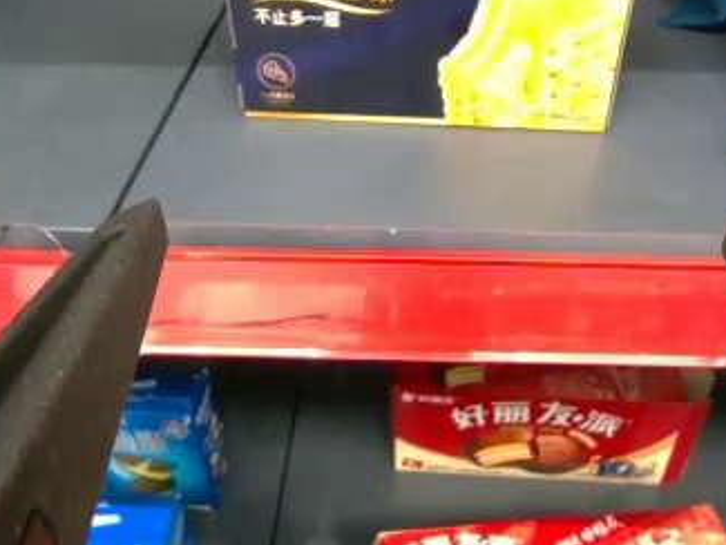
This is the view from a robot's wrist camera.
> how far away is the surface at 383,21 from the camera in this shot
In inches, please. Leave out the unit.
10.9
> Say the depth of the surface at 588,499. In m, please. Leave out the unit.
0.602
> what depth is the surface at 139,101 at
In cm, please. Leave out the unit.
32.9
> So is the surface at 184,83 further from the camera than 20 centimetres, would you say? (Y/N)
Y
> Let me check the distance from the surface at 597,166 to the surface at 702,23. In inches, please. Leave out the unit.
6.4
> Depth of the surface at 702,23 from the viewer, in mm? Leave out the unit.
382
